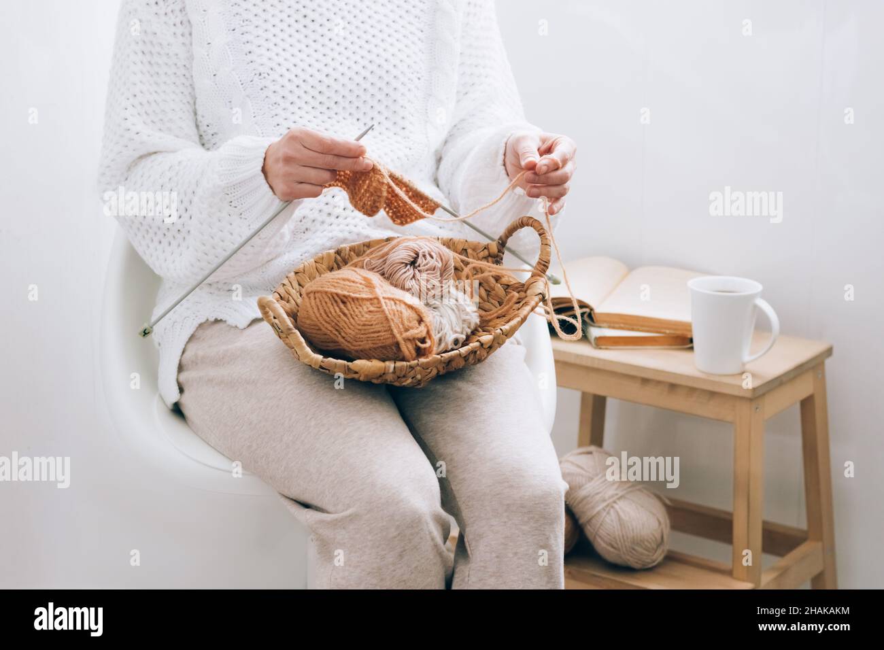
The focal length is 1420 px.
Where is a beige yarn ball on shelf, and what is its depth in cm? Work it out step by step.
Pixel: (615, 511)
Opposite edges: (566, 453), (659, 561)
Size in the image = sqrt((659 - 566)^2 + (561 - 453)^2) = 143 px
Actual size: about 16.2 cm
Distance = focal length * actual size / size in the image = 1420 * 16.2 / 143 = 160.9 cm
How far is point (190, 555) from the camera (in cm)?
131.5
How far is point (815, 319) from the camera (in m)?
1.715
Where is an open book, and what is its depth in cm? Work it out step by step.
Pixel: (627, 303)
Opposite edges: (550, 287), (689, 315)
Size in the image = sqrt((689 - 550)^2 + (315 - 287)^2) = 142 px
Actual size: about 16.9 cm
Distance = focal length * actual size / size in the image = 1420 * 16.9 / 142 = 169.0 cm
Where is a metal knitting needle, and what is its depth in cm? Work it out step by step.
Pixel: (226, 258)
Opposite edges: (141, 335), (373, 125)
Size in the image = sqrt((373 - 141)^2 + (335 - 125)^2) = 313 px
Actual size: about 29.5 cm
Distance = focal length * actual size / size in the image = 1420 * 29.5 / 313 = 133.8 cm
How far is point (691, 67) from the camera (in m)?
1.763
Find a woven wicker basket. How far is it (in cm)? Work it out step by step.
Pixel: (436, 362)
Opposite edges: (277, 331), (545, 291)
Size in the image = sqrt((545 - 277)^2 + (331 - 291)^2) = 271 px
Actual size: about 24.1 cm
Distance = focal length * actual size / size in the image = 1420 * 24.1 / 271 = 126.3 cm
